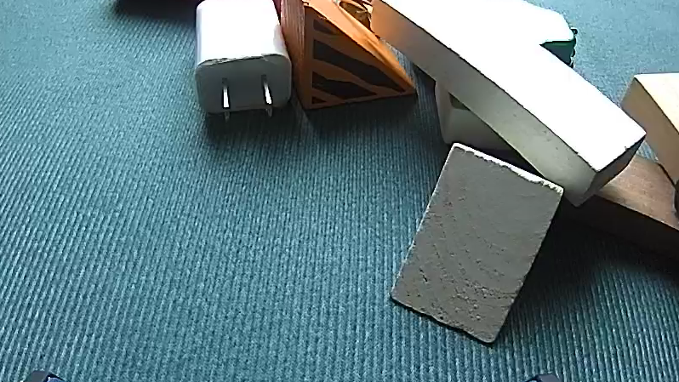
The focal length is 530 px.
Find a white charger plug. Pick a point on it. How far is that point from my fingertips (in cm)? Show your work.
Where the fingertips would meet: pixel (290, 358), depth ≈ 13.1 cm
White charger plug: pixel (240, 43), depth ≈ 15.8 cm
Forward = object depth - fingertip depth = 15.8 - 13.1 = 2.7 cm
Right of the fingertips ≈ -1.6 cm
Down from the fingertips ≈ -9.1 cm
Distance = √(forward² + right² + down²) = √(2.7² + (-1.6)² + (-9.1)²) = 9.6 cm
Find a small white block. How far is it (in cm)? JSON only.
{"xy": [486, 219], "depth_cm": 11.9}
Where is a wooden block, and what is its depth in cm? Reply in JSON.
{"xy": [538, 105], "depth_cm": 12.3}
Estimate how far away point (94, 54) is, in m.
0.20
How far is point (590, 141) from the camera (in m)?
0.12
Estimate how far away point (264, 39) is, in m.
0.16
